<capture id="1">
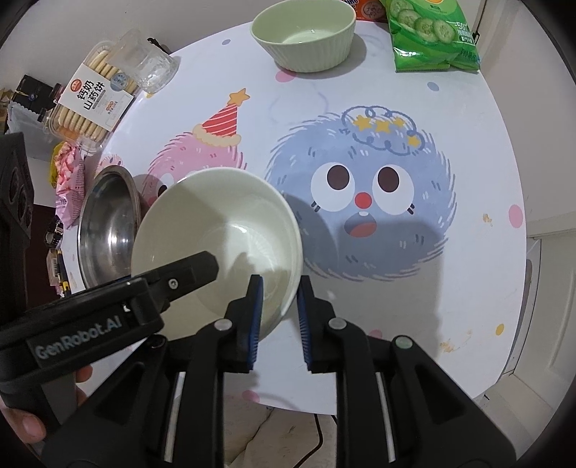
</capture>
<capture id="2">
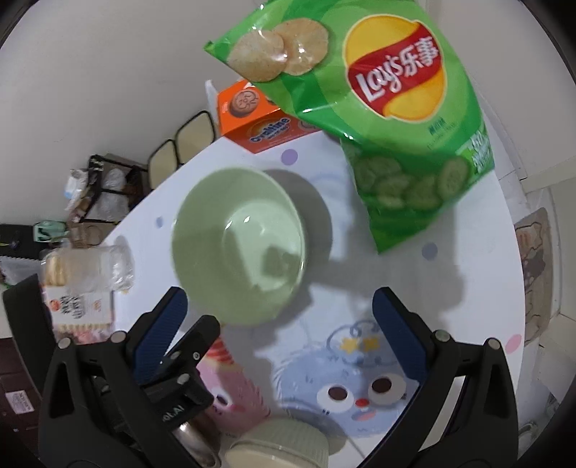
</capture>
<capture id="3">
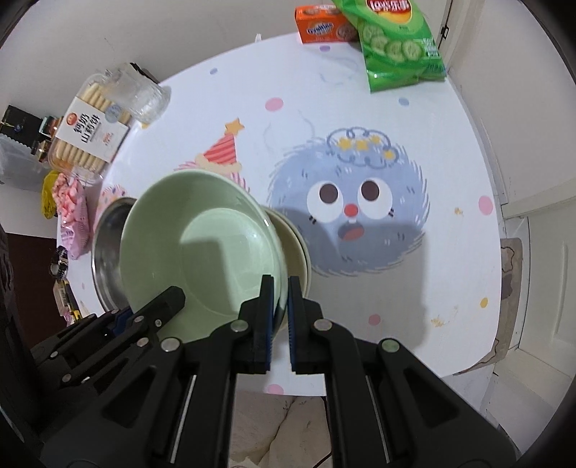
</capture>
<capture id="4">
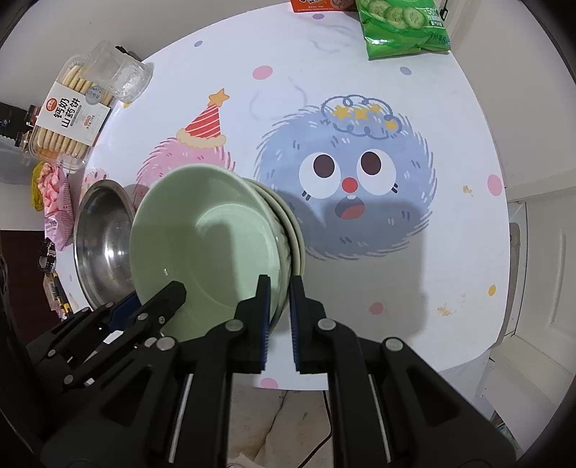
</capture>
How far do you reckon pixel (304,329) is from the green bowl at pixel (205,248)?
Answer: 0.111 meters
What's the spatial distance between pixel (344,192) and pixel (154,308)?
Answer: 0.178 meters
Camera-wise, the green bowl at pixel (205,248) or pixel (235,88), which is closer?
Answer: The green bowl at pixel (205,248)
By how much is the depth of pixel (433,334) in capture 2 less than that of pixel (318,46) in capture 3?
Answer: 0.194 meters
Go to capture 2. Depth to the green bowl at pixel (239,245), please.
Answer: 0.214 meters
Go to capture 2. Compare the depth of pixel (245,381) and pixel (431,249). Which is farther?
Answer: Pixel (245,381)
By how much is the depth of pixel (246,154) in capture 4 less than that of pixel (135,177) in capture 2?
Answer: 0.682 meters
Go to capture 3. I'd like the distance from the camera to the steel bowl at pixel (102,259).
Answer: 0.268 meters
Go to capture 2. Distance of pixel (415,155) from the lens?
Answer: 0.092 meters
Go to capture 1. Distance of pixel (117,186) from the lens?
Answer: 0.236 meters
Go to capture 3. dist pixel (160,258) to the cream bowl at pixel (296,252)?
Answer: 0.099 meters
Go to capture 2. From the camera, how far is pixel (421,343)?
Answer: 0.059 meters
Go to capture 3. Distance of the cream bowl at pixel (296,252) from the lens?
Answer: 0.145 meters
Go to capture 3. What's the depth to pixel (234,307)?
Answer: 0.156 meters
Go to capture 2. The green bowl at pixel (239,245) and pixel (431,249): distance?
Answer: 0.176 meters
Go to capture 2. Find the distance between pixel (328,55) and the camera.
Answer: 0.077 meters
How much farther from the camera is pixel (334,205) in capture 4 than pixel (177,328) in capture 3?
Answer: 0.060 meters
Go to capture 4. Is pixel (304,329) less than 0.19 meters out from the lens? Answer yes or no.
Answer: Yes
